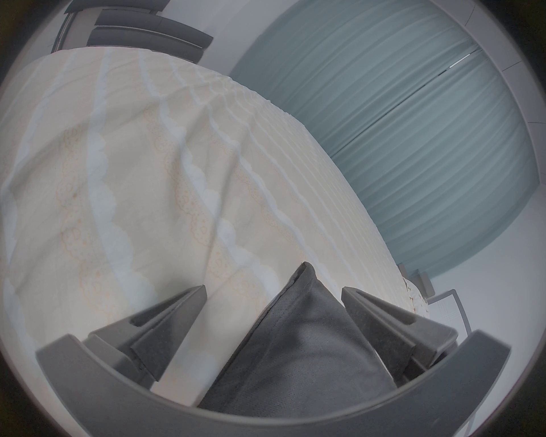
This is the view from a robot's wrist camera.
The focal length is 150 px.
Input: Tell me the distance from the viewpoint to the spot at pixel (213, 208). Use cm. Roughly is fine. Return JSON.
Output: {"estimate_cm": 11}
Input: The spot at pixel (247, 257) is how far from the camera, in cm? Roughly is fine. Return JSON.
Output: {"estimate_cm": 11}
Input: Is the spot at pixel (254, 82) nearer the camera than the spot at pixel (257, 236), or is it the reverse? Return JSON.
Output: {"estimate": "spot at pixel (257, 236)"}
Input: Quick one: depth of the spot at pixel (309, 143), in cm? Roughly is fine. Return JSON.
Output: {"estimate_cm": 66}
